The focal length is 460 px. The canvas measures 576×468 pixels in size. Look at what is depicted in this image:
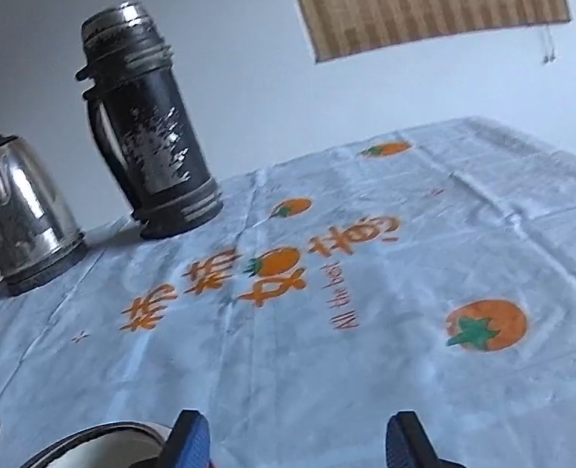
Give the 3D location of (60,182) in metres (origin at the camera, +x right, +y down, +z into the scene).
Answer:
(-1.053, -0.272, 1.959)

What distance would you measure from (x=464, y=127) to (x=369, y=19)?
4.028 ft

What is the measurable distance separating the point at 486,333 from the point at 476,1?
1.88 m

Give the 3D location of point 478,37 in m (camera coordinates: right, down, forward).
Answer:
(0.784, -0.854, 1.700)

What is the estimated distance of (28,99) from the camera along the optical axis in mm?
1813

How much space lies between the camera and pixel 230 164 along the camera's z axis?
1935 millimetres

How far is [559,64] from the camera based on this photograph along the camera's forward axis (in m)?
1.70

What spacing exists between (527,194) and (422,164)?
0.633 ft

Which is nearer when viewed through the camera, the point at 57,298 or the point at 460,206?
the point at 460,206

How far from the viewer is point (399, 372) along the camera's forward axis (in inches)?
9.87

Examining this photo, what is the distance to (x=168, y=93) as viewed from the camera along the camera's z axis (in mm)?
587

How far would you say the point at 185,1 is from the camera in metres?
1.68

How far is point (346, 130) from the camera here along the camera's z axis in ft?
6.14

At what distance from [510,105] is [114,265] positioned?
5.903 feet

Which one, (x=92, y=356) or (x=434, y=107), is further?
(x=434, y=107)

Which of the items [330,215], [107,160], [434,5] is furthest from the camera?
[434,5]

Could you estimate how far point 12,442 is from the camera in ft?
0.95

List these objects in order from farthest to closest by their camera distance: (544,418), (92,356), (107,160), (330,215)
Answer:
1. (107,160)
2. (330,215)
3. (92,356)
4. (544,418)

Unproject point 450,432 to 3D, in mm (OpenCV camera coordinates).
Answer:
(80, 95, 199)

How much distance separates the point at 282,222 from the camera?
54.0cm

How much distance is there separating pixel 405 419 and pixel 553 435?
0.13 metres

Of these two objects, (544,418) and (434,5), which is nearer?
(544,418)

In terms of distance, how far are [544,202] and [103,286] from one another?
19.92 inches
